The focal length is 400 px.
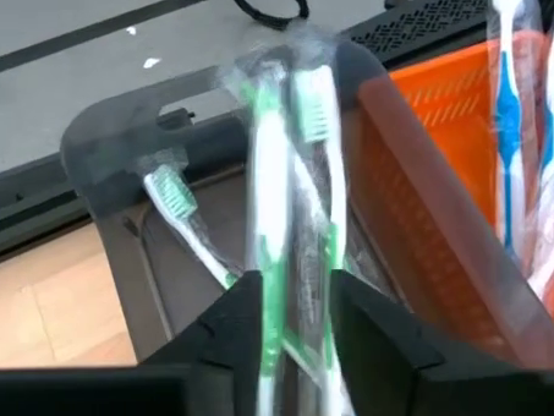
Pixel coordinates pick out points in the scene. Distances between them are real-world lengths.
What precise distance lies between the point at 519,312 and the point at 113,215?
0.160 metres

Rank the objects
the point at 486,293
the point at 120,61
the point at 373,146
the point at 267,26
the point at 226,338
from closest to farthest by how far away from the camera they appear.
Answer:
the point at 226,338
the point at 486,293
the point at 373,146
the point at 120,61
the point at 267,26

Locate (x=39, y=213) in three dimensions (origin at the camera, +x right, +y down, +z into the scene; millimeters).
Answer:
(-129, 3, 207)

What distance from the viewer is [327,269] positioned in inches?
6.35

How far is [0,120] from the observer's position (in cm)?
122.1

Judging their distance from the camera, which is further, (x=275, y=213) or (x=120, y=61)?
(x=120, y=61)

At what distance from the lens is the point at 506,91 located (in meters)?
0.211

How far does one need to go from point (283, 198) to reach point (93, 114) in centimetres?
8.3

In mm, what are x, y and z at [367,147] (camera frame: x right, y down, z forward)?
(41, -28, 184)

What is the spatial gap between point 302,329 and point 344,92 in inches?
4.07

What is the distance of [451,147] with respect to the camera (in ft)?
0.825

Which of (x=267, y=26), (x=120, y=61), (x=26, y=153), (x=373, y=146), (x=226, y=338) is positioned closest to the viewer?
(x=226, y=338)

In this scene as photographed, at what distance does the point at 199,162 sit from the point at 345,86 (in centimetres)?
8.7

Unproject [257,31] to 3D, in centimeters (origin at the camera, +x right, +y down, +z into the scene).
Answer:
(-7.3, -63.3, 142.3)

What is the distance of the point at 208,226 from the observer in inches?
8.69

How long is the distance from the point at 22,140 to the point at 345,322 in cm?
139.4

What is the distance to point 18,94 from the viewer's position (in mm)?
1264

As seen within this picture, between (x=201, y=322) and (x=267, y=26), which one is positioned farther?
(x=267, y=26)

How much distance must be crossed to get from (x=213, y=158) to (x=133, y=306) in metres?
0.092

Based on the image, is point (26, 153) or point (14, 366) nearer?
point (14, 366)

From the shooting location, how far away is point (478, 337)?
15.3cm

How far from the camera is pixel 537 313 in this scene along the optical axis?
135mm

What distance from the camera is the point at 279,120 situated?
15.9 cm
